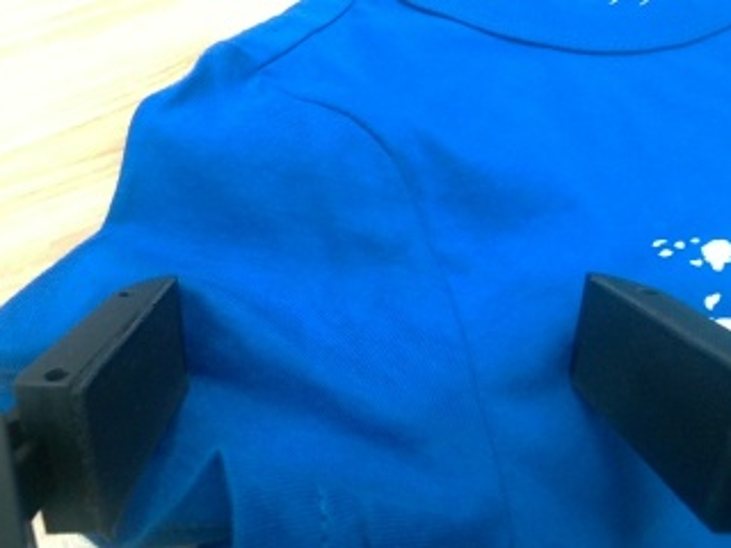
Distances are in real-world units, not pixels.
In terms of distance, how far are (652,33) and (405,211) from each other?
102 millimetres

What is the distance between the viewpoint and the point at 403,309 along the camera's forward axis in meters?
0.098

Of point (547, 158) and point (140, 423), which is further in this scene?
point (547, 158)

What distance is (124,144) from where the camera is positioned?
0.406 ft

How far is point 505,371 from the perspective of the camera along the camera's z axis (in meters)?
0.094

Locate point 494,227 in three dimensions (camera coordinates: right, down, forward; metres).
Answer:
(0.027, -0.010, 0.107)

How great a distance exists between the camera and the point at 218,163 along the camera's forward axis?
0.351 ft

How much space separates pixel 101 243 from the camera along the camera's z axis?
0.320ft

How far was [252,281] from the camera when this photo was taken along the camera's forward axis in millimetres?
98

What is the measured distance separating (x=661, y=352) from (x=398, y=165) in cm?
6.4

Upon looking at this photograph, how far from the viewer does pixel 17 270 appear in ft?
0.360

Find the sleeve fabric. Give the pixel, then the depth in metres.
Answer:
(298, 263), 0.101 metres

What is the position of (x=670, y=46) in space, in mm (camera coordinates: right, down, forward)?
(85, -64, 146)

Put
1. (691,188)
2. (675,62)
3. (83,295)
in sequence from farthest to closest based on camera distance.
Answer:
(675,62)
(691,188)
(83,295)

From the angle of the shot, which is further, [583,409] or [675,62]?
[675,62]

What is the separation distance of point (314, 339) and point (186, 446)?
0.096ft

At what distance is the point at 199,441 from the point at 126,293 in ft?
0.095

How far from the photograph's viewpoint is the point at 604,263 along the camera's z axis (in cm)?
10.4
